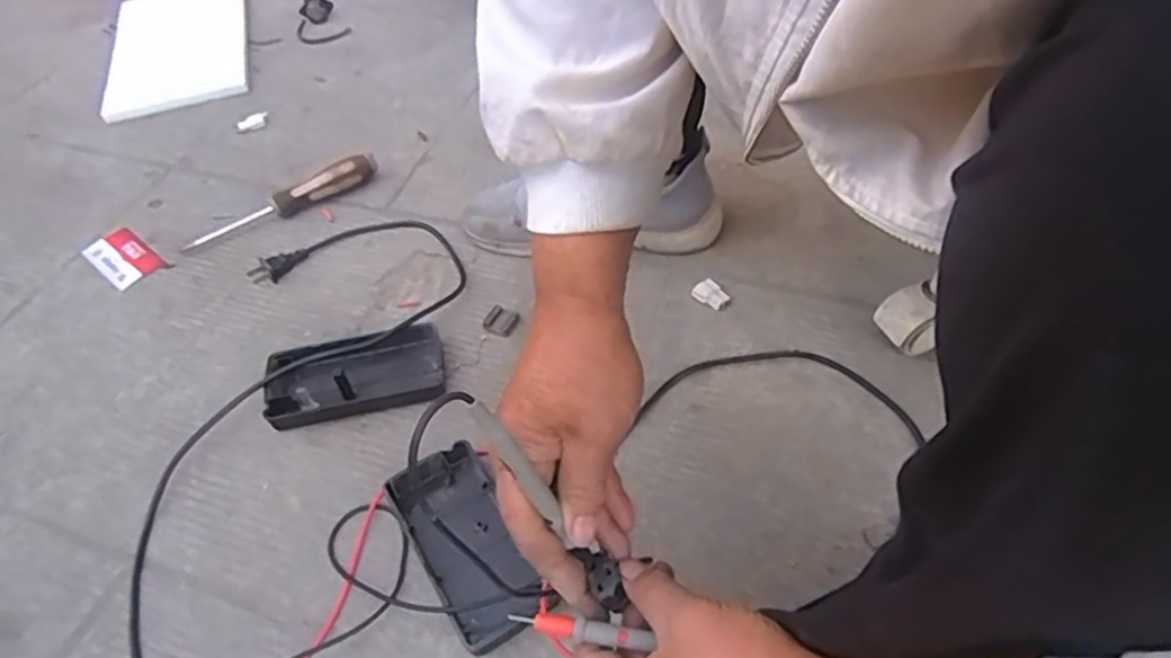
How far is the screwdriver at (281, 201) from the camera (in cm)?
77.3
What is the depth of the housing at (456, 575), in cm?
51.9
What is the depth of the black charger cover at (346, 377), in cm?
62.2
